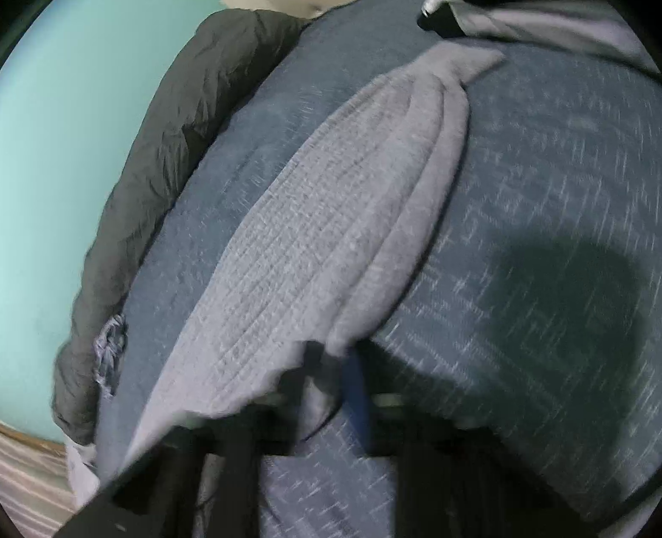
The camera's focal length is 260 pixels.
> If I'm looking through this camera, how far away is the spot at pixel (126, 215)?
A. 1150 mm B. 238 mm C. 523 mm
C.
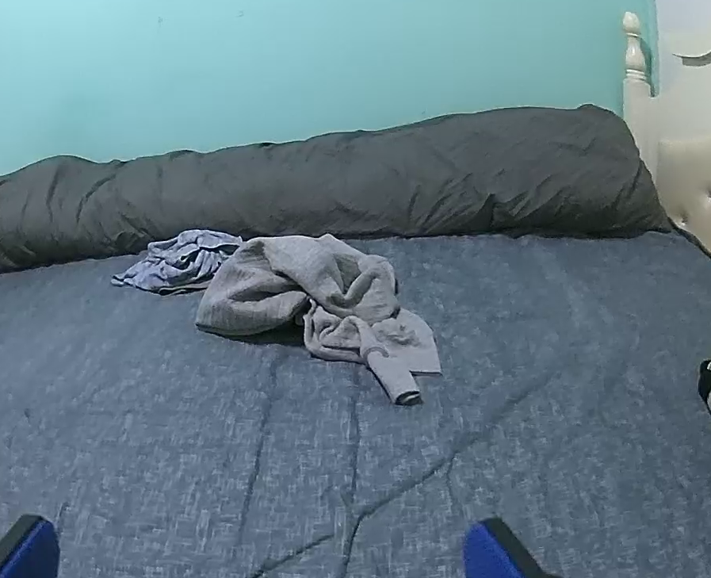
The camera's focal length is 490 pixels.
> If I'm looking through this camera, how far away is the spot at pixel (311, 412)?
A. 341 mm B. 200 mm C. 581 mm D. 118 mm
C.
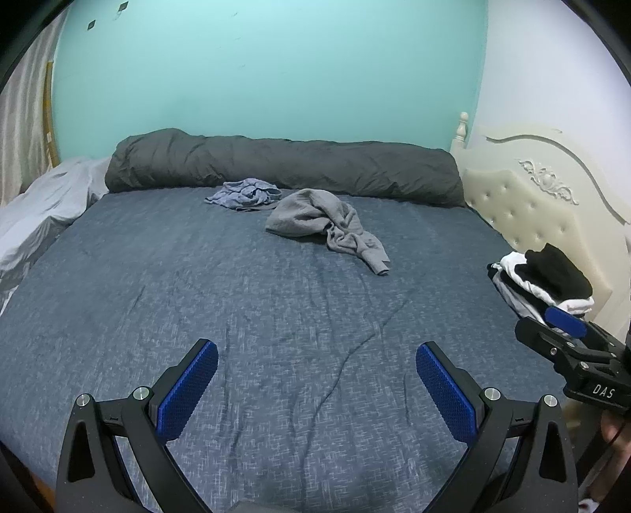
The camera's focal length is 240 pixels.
> If I'm looking through this camera, how far away is the spot at pixel (436, 142)?
A. 1234 mm B. 667 mm
A.
